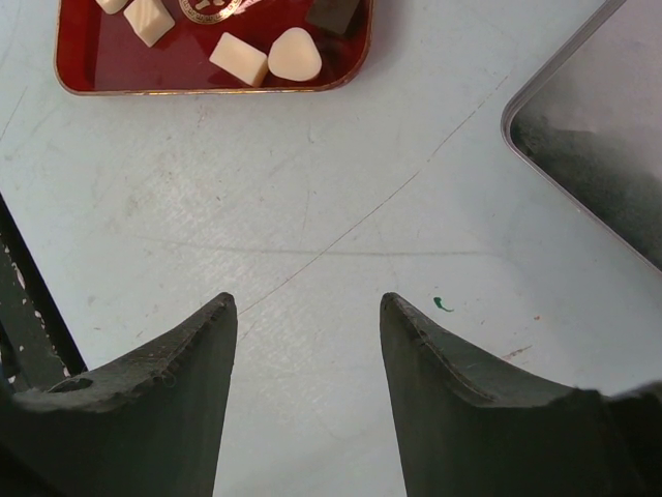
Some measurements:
### closer one? the surface at [654, 195] / the surface at [231, 244]
Return JSON.
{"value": "surface at [654, 195]"}

### What's the camera depth reading for the surface at [152, 210] in m? Return JSON.
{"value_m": 0.320}

### Determine the distance from the surface at [441, 425] to the surface at [654, 195]. In m, please. Return JSON.
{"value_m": 0.222}

### From this vantage point, how far off is the surface at [440, 382] in m? Return JSON.
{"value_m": 0.080}

### Looking at this photo, is the surface at [441, 425] or the surface at [213, 345] farther from where the picture was taken? Return JSON.
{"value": "surface at [213, 345]"}

